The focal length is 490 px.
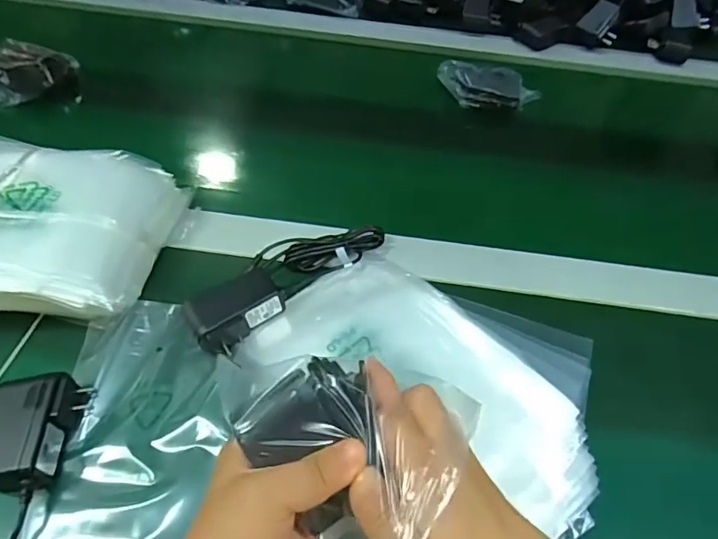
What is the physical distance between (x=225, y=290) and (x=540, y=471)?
0.28 meters

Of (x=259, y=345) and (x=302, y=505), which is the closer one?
(x=302, y=505)

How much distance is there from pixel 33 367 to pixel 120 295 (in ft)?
0.28

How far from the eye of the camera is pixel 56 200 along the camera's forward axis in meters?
0.43

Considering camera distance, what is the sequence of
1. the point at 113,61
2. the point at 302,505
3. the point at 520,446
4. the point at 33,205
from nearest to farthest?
the point at 302,505 < the point at 520,446 < the point at 33,205 < the point at 113,61

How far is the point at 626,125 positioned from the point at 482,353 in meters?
1.08

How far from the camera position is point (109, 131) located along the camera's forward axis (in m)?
1.16

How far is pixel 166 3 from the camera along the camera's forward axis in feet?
2.70

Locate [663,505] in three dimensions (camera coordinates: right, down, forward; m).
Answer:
(0.269, 0.208, 0.407)

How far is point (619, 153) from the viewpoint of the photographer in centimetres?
119.8

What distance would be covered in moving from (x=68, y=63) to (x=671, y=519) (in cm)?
84.2

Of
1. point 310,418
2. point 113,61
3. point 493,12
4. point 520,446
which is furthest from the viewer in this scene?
point 113,61

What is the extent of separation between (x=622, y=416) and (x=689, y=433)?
0.06m

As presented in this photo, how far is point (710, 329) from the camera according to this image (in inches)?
16.18

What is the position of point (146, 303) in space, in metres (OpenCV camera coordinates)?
(-0.173, 0.028, 0.422)

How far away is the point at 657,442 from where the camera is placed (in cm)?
42.5

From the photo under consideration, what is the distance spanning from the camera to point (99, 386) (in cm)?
38.6

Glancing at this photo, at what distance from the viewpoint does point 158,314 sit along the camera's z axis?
1.371 feet

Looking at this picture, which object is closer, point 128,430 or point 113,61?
point 128,430

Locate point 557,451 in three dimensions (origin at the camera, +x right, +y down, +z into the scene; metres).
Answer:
(0.138, 0.126, 0.327)

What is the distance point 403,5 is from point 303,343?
636mm

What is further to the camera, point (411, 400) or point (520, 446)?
point (520, 446)

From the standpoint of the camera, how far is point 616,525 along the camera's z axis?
0.43m
